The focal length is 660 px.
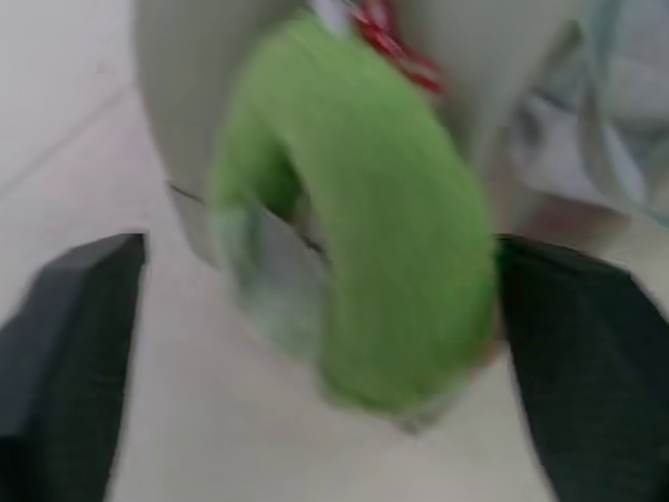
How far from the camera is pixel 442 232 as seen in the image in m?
0.087

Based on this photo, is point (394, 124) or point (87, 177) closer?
point (394, 124)

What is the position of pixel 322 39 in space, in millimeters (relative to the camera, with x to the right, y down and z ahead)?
(-2, -31, 96)

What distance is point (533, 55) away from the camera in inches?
3.96

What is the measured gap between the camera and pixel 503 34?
10.2 cm

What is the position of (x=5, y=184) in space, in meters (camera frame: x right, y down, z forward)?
(-0.143, -0.029, 0.273)

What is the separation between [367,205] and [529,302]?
0.094 ft

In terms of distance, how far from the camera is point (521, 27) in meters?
0.101

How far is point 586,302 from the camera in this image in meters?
0.082

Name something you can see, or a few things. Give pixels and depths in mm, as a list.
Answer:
- green plush keychain (366, 230): 87 mm

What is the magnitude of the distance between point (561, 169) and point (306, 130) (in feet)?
0.431

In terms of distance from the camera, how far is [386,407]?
0.322 ft

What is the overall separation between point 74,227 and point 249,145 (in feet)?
0.589

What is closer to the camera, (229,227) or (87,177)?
(229,227)

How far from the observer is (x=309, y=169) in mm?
89

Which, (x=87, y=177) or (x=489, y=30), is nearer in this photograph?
(x=489, y=30)

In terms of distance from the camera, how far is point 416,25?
0.108 m

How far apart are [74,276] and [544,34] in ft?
0.246
